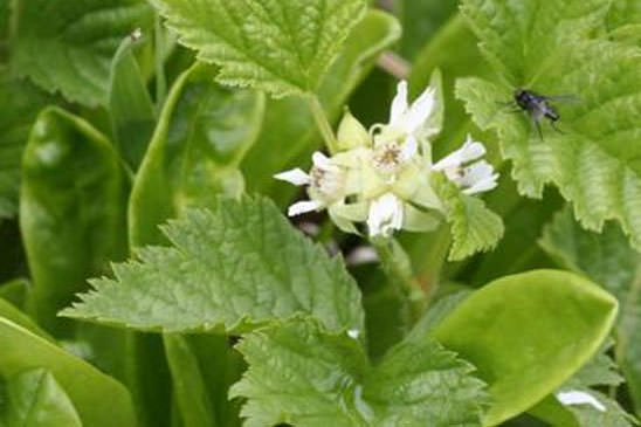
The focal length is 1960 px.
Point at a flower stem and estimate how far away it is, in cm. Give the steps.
Pixel: (401, 276)
Edges: (384, 239), (418, 316)
Size in the image = √((418 - 384)² + (316 - 239)²) = 84 px
Actual size ≈ 1.1 cm
Depth = focal length × actual size / size in the image = 1960 × 1.1 / 84 = 25.7 cm
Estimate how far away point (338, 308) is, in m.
0.259
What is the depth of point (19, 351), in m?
0.245
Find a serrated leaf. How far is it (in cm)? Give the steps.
Pixel: (225, 277)
Edges: (63, 312), (344, 268)
Size in the image = √((344 - 63)² + (312 - 268)²) = 284 px
Actual size ≈ 3.6 cm
Depth = focal length × actual size / size in the image = 1960 × 3.6 / 284 = 24.8 cm
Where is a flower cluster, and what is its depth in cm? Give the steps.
Pixel: (390, 171)
Edges: (289, 208), (483, 147)
Size in the image = √((483 - 289)² + (208 - 147)²) = 203 px
Actual size ≈ 2.6 cm
Depth = focal length × actual size / size in the image = 1960 × 2.6 / 203 = 25.1 cm
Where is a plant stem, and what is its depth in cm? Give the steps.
Pixel: (159, 63)
Edges: (157, 13), (160, 110)
Size in the image = √((160 - 157)² + (110 - 13)²) = 97 px
Actual size ≈ 1.4 cm
Depth = focal length × actual size / size in the image = 1960 × 1.4 / 97 = 28.3 cm
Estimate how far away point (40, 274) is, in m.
0.276
